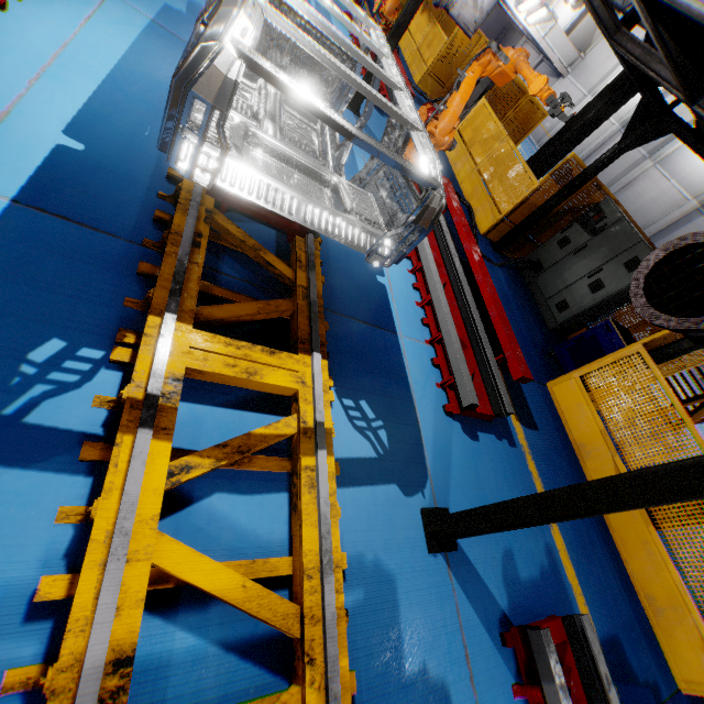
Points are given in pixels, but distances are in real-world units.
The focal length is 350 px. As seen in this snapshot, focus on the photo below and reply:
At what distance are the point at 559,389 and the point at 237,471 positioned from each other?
5.69 meters

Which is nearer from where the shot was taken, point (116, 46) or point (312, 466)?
point (312, 466)

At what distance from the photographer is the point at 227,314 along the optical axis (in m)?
2.87

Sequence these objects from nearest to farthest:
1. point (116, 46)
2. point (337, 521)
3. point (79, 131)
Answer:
point (337, 521) < point (79, 131) < point (116, 46)

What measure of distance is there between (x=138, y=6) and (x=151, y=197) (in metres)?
3.62

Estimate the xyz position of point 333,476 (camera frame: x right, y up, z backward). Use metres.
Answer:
(-0.14, -0.94, -2.64)

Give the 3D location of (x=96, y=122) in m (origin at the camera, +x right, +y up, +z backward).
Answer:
(-2.39, 2.14, -3.29)

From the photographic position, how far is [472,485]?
3824 mm

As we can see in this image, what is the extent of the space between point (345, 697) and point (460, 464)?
236 cm

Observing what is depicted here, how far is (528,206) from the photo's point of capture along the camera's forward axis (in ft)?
26.0

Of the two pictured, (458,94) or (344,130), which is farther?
(458,94)

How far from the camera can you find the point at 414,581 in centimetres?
285

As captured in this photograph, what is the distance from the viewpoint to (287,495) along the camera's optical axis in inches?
102

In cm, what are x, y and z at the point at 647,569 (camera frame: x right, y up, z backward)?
(389, -286, -464)

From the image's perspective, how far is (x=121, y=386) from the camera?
7.59 feet

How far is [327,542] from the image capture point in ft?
7.63

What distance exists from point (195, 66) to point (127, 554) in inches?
94.5

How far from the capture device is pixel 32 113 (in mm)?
2938

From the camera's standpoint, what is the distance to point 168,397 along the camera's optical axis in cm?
224

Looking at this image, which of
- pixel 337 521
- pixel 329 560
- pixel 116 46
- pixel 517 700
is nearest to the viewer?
pixel 329 560

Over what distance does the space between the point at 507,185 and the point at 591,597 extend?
7836 millimetres

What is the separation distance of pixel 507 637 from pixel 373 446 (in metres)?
1.96
